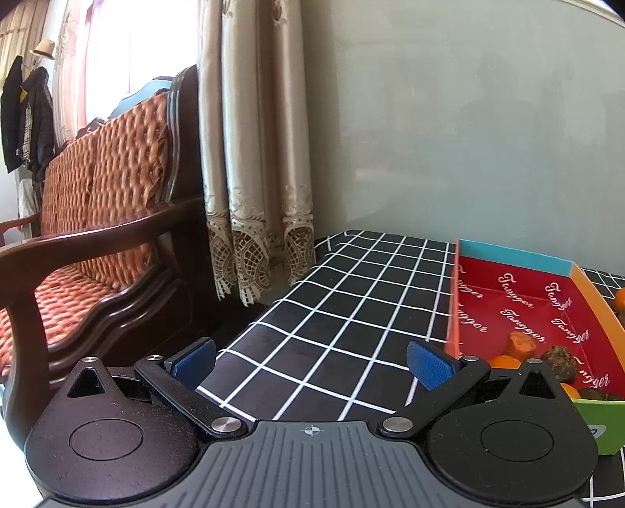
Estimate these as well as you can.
Point x=256, y=372 lies at roughly 22.0 centimetres from the camera.
Looking through the camera, point x=167, y=344 is about 58.0 centimetres away.
Between point x=487, y=98 and point x=150, y=480, the more distant from the lens is point x=487, y=98.
From the lens, point x=153, y=65 is about 79.6 centimetres away.
Point x=233, y=51 is at a depth of 39.0 centimetres.
Between point x=256, y=372 and point x=167, y=344, the distance is 46.2 centimetres.
The camera is separated from point x=505, y=138 by 39.3 centimetres.
